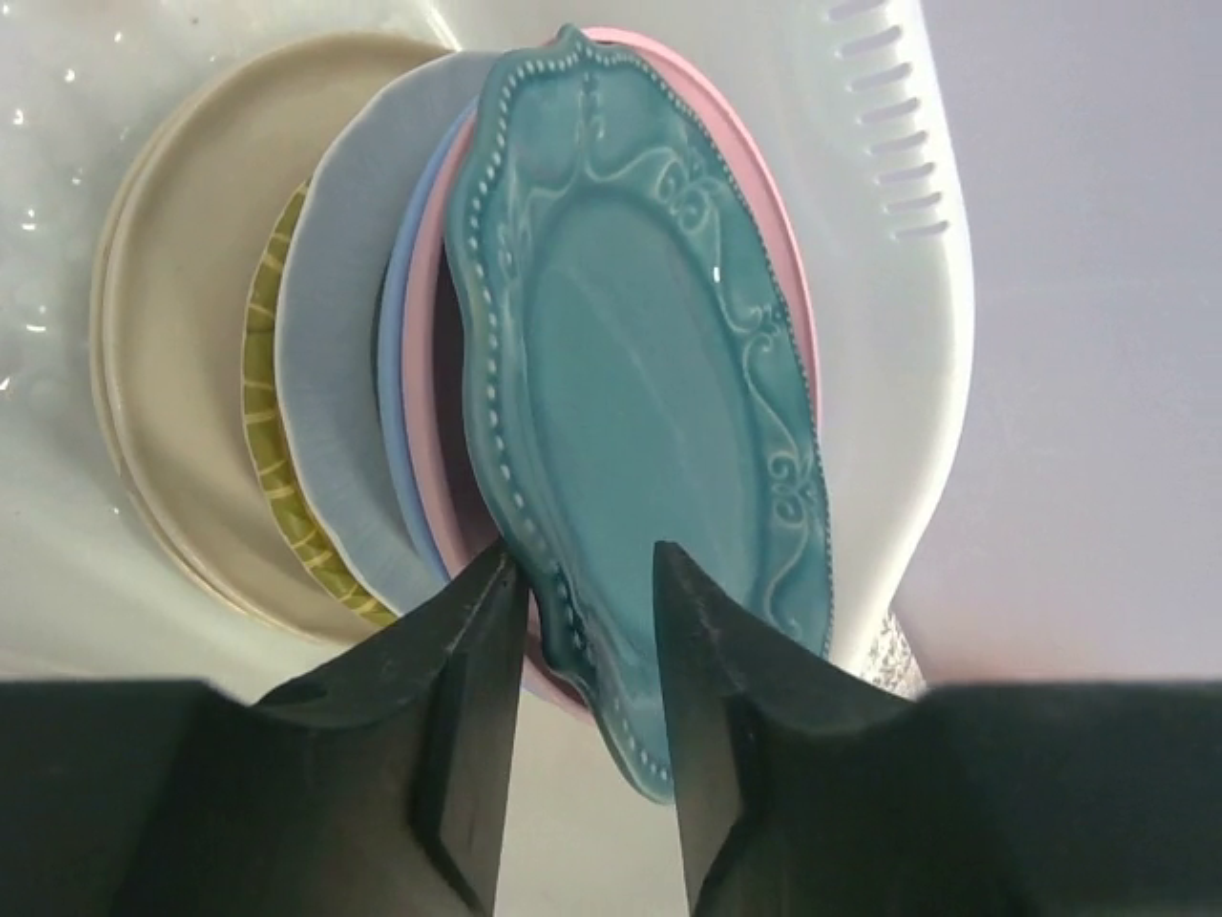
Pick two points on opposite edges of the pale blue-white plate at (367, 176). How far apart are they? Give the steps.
True size: about 12.2 cm
Edges: (349, 567), (392, 84)
Size in the image = sqrt((392 - 349)^2 + (567 - 84)^2) = 485 px
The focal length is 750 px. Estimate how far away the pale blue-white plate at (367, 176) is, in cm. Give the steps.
Distance = focal length * true size / size in the image = 750 * 12.2 / 485 = 18.9 cm
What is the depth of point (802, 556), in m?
0.225
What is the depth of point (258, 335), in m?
0.191
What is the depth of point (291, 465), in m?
0.196
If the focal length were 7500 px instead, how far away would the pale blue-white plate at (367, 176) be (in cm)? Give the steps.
Distance = focal length * true size / size in the image = 7500 * 12.2 / 485 = 188.7 cm
